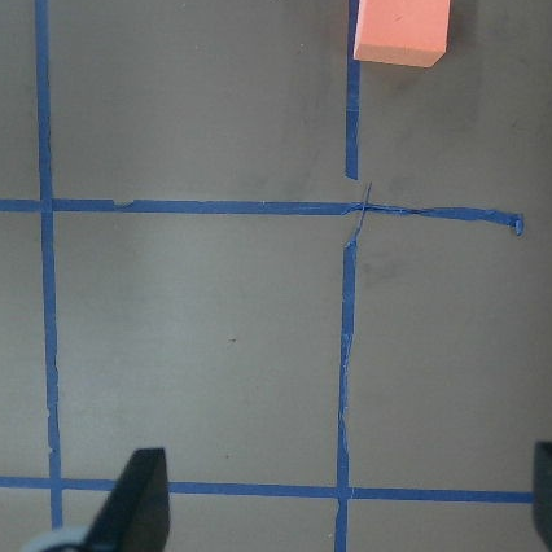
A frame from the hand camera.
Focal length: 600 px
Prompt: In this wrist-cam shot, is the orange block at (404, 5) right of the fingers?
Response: yes

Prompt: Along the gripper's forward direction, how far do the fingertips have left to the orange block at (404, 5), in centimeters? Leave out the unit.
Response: 26.3

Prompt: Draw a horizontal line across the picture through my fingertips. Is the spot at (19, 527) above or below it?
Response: below

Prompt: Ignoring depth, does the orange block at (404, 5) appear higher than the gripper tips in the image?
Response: yes

